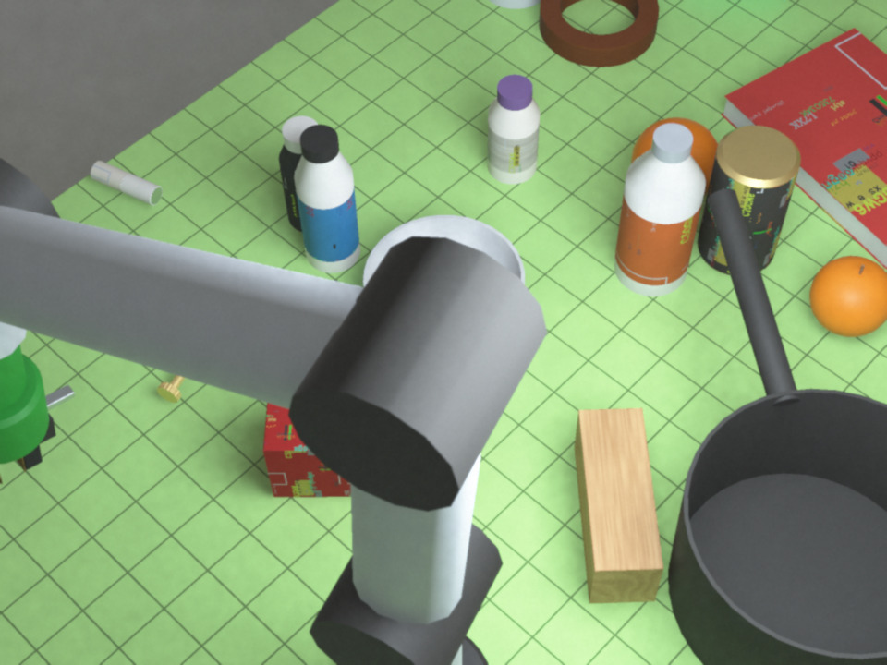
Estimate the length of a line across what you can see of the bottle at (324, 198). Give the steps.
Actual span: about 4.5 cm
Edge pixels: (298, 201), (354, 195)
Span in pixels = sqrt((354 - 298)^2 + (201 - 195)^2) = 56 px
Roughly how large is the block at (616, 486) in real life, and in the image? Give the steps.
Actual span: about 14.1 cm
Edge pixels: (609, 409), (627, 601)
Span in pixels = sqrt((627 - 609)^2 + (601 - 409)^2) = 193 px
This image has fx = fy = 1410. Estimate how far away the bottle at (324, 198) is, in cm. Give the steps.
Distance = focal length * actual span / span in pixels = 1410 * 4.5 / 56 = 113.3 cm
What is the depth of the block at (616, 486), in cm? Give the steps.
Distance = focal length * actual span / span in pixels = 1410 * 14.1 / 193 = 103.0 cm
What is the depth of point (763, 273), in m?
1.197
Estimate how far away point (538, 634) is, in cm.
101.4
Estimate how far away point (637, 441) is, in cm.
104.0
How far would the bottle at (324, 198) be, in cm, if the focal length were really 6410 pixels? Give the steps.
Distance = focal length * actual span / span in pixels = 6410 * 4.5 / 56 = 515.1 cm
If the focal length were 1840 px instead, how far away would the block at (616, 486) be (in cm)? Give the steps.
Distance = focal length * actual span / span in pixels = 1840 * 14.1 / 193 = 134.4 cm
